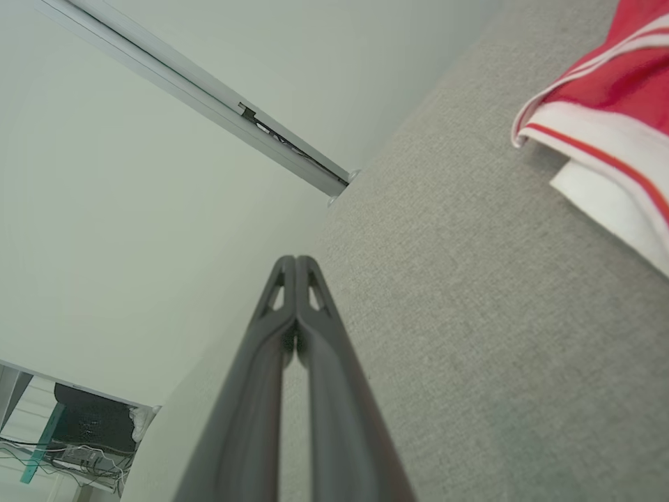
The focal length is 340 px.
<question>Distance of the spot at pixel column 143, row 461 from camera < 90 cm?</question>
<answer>Yep</answer>
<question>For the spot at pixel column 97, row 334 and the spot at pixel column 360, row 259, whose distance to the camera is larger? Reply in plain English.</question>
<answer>My answer is the spot at pixel column 97, row 334.</answer>
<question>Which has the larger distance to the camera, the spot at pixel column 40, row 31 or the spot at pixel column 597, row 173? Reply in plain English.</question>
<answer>The spot at pixel column 40, row 31 is further.</answer>
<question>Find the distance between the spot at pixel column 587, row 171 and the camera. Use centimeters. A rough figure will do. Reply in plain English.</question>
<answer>The depth is 15 cm.</answer>
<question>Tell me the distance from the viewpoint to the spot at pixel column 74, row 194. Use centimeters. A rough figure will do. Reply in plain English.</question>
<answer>About 67 cm.</answer>
